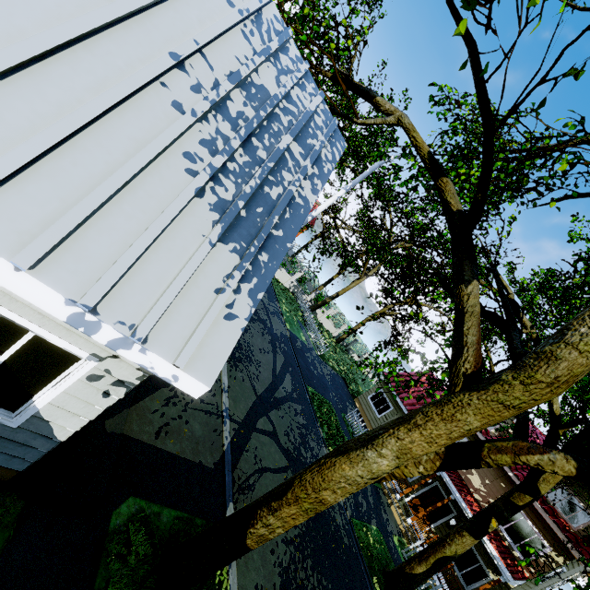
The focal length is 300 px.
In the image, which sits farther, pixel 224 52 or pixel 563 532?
pixel 563 532

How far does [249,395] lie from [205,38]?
10089mm

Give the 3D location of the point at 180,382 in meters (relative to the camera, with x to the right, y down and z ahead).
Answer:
(-1.14, 0.87, 2.94)

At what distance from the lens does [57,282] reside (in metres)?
2.21

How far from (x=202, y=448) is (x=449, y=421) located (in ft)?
19.9

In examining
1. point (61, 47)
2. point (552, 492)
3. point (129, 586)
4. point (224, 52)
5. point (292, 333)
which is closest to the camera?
point (61, 47)

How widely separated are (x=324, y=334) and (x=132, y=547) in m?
28.2

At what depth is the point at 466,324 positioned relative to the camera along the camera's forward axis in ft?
13.0

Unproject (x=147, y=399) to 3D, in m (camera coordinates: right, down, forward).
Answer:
(-3.33, 2.37, 6.67)

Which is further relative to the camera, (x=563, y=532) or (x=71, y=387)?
(x=563, y=532)

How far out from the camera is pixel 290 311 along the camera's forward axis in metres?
26.5

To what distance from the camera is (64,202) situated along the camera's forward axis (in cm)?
228

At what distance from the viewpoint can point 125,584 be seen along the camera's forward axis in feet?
13.7

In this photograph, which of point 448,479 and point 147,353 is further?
point 448,479

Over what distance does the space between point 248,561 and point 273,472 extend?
9.23 feet

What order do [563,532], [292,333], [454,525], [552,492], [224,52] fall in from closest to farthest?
[224,52] → [563,532] → [552,492] → [454,525] → [292,333]

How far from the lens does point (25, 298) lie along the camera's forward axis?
2174mm

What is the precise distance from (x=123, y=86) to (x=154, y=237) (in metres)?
1.33

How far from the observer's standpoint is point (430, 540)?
14586mm

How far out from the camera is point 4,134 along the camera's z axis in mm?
2047

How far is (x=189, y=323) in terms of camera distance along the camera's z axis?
116 inches

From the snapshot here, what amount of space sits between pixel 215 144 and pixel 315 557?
417 inches

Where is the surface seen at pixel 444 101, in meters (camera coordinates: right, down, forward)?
(5.09, -6.56, 10.02)
